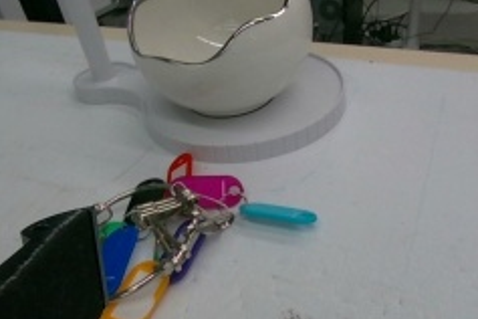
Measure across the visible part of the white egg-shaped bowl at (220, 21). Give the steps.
True span ≈ 12.8 cm
Edge pixels: (132, 40), (309, 40)
Apparent span = 309 - 132 = 177 px
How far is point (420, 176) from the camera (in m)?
0.284
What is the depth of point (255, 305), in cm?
22.2
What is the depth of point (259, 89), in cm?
30.4
